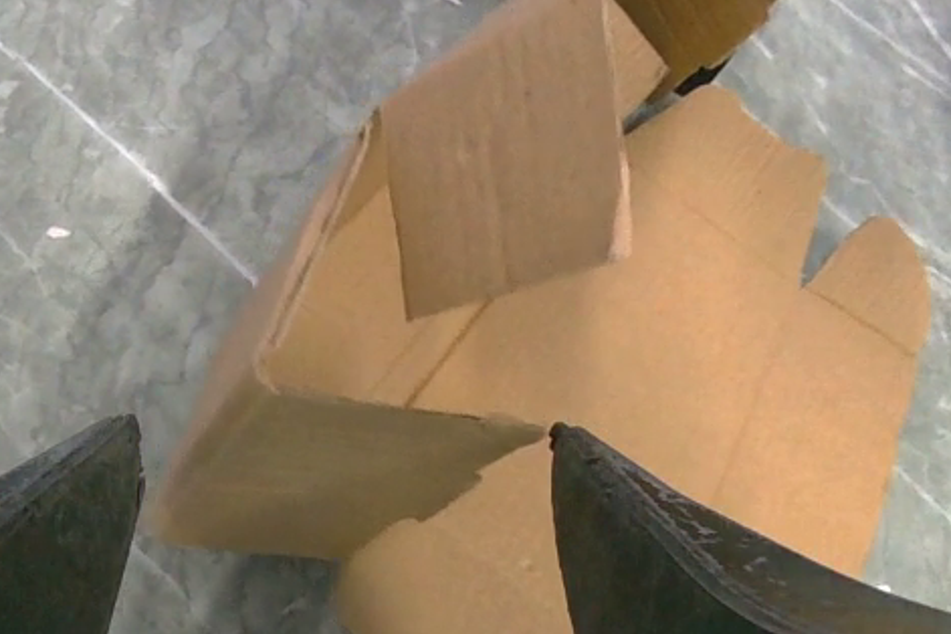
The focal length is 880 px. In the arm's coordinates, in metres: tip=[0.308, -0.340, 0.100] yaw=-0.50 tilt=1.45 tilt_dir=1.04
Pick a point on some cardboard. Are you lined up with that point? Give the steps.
Cardboard: at (540, 269)
Where the gripper would land if lowered vertically: (334, 455)
Offset right in the picture ≈ 0.016 m
Offset up in the picture ≈ 0.006 m
Picture right, in the arm's axes = (cos(yaw), sin(yaw)) = (cos(-0.50), sin(-0.50)) = (0.878, -0.479)
Picture up, in the arm's axes = (-sin(yaw), cos(yaw)) = (0.479, 0.878)
Move = offset right · picture right + offset up · picture up = 0.016 · (0.878, -0.479) + 0.006 · (0.479, 0.878) = (0.017, -0.002) m
Target = tip + move = (0.308, -0.340) + (0.017, -0.002) = (0.325, -0.342) m
Distance to move = √(0.017² + (-0.002)²) = 0.017 m
Lined up (within 0.02 m)? 0.017 < 0.02, so yes
